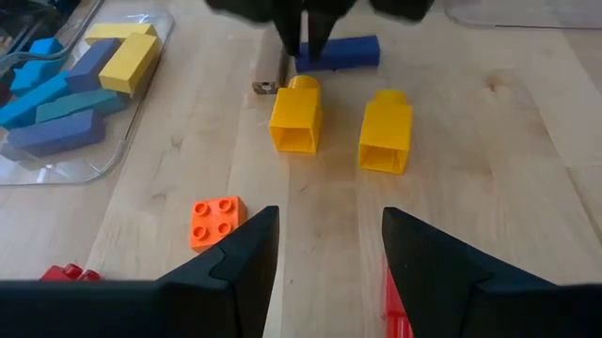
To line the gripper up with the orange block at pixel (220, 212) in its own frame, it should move 64 mm left and 36 mm down.
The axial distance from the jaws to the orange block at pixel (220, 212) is 79 mm.
